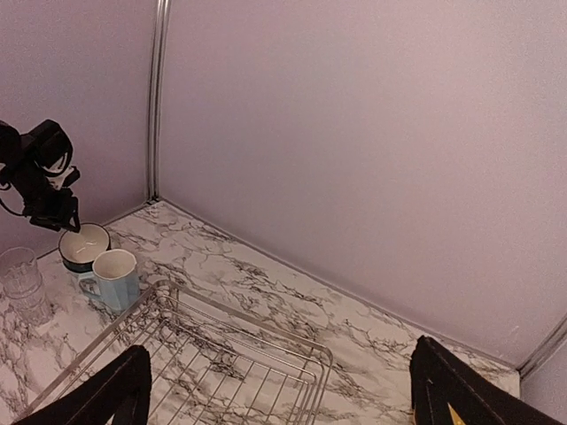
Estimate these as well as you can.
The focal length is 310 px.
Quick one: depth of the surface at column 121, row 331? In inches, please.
19.0 in
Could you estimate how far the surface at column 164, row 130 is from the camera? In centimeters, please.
84.4 cm
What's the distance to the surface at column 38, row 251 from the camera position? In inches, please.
23.5 in
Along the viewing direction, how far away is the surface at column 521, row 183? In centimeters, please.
43.2 cm
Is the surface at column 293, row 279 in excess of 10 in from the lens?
yes
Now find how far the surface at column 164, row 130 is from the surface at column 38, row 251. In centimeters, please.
49.3 cm
